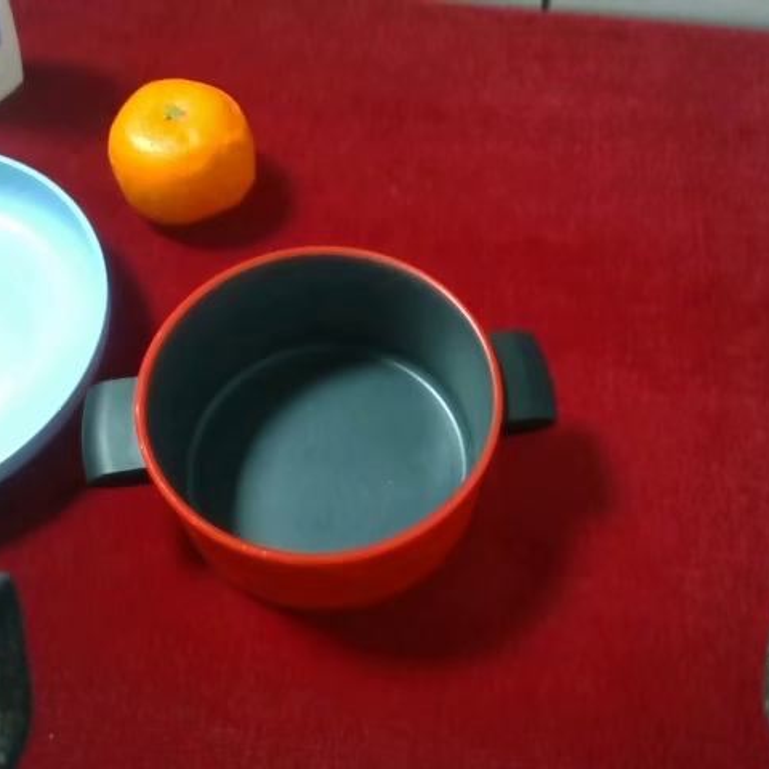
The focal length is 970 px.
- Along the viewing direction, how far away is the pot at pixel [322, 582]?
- About 36.6 cm.
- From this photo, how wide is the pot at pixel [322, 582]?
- About 14.9 cm.
